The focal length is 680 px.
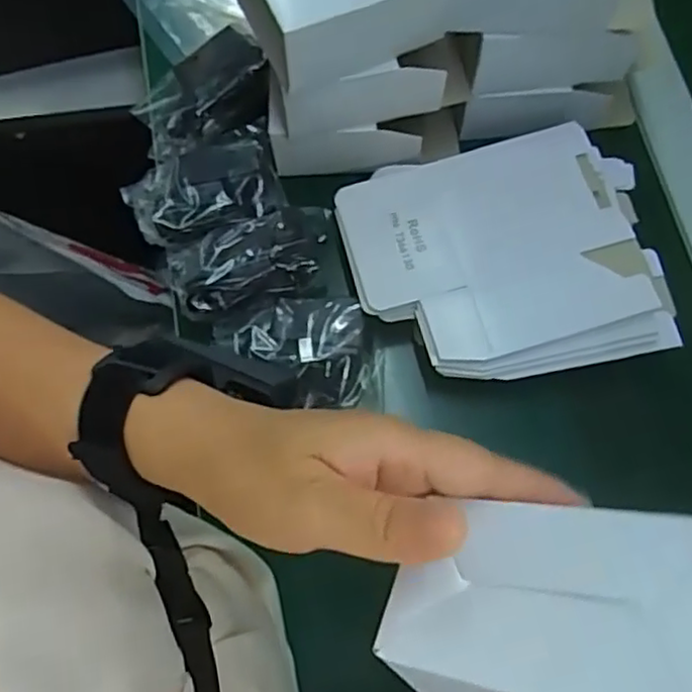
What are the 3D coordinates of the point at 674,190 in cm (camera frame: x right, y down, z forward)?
(27.1, -12.8, 55.1)

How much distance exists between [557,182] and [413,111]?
116 mm

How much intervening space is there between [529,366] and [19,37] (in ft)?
3.30

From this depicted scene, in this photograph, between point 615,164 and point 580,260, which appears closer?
point 580,260

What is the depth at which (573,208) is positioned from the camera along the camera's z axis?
47.7 centimetres

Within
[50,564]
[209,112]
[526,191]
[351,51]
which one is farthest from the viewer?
[209,112]

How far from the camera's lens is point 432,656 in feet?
0.66

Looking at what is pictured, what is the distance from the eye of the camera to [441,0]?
42.0 cm

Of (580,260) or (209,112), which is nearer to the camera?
(580,260)

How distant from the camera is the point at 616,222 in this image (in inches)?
18.72

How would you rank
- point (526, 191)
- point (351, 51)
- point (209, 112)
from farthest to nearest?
point (209, 112)
point (526, 191)
point (351, 51)

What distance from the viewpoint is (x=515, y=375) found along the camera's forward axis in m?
0.47

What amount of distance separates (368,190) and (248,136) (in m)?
0.12

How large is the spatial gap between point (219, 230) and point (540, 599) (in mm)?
375

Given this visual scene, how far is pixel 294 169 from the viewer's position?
1.792ft

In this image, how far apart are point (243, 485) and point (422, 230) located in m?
0.31

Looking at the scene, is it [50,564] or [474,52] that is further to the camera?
[474,52]

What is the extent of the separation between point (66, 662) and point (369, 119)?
1.319 feet

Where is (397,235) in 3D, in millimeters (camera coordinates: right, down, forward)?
(38, -80, 492)

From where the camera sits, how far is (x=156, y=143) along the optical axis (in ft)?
1.82

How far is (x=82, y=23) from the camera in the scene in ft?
3.49

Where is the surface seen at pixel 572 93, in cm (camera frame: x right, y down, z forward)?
(17.2, -19.2, 51.2)

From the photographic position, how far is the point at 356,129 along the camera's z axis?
501 millimetres
